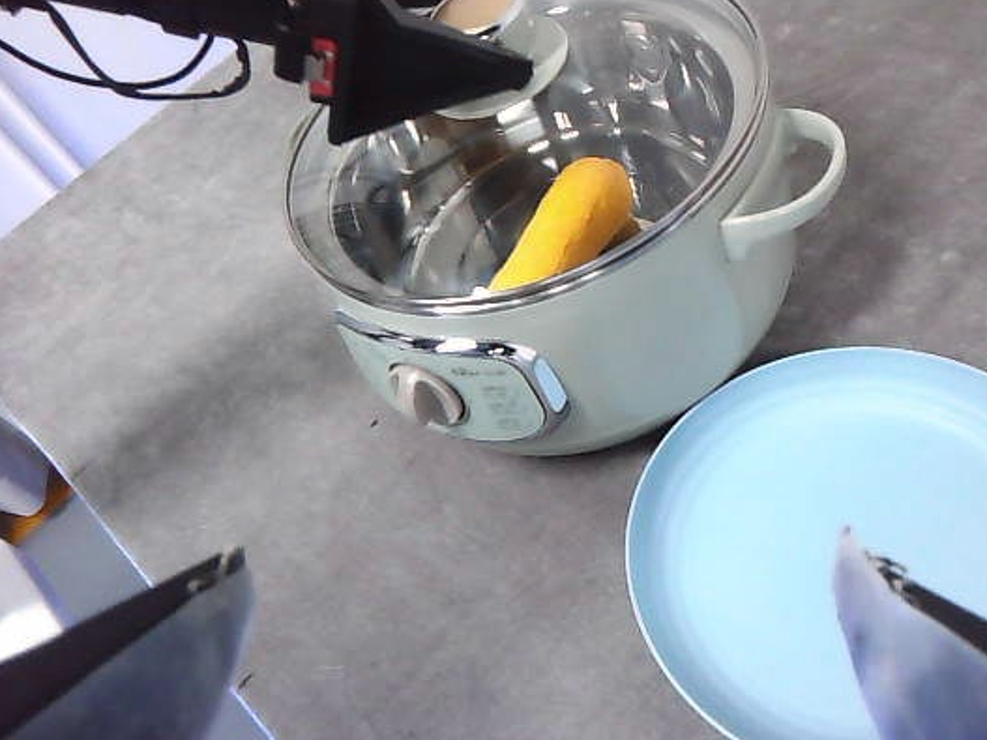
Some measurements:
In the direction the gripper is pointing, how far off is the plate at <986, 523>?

Estimated 0.207m.

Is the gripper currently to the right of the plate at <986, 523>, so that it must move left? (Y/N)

N

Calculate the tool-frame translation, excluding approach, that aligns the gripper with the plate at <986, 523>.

Move 0.188m to the right and 0.107m down.

